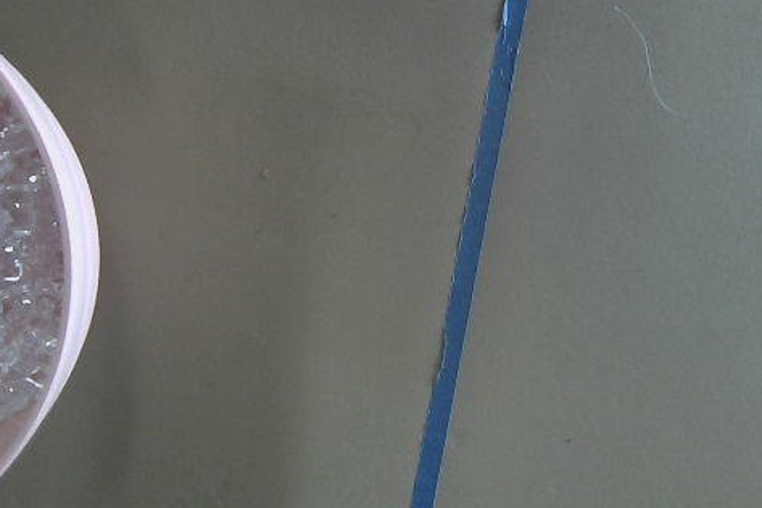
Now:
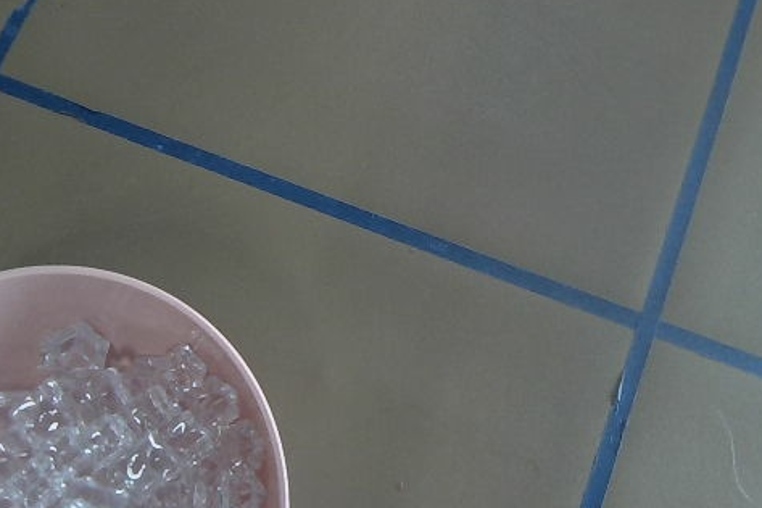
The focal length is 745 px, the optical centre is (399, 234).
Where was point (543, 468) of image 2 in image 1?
[426, 121]
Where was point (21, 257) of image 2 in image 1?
out of view
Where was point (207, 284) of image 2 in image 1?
out of view
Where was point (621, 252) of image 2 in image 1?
out of view
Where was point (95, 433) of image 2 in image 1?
out of view
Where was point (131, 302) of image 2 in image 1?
out of view
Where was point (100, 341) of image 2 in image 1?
out of view
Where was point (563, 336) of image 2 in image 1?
out of view
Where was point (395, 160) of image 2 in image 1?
out of view
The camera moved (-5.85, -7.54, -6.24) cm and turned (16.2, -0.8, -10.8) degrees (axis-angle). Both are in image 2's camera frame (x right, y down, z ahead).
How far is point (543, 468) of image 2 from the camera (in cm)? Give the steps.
Match in image 1: (426, 121)
Lens distortion: small
With the camera's turn undone = (426, 121) rotated by (-16.2, 0.8, 10.8) degrees = (437, 340)
Disparity in y = 340 - 468 = -128 px
Pixels from centre = 340 - 234 = 106 px
Depth = (focal length · move down - pixels from centre · move ahead) / disparity = (745 · (-7.54) - 106 · (-6.24)) / (-128) = (-5617.3 - (-661.44)) / (-128) = -4955.86 / (-128) = 38.7 cm
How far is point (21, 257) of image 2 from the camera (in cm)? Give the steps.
Match in image 1: out of view, so can't triangulate
Estimated depth ≈ 40.9 cm
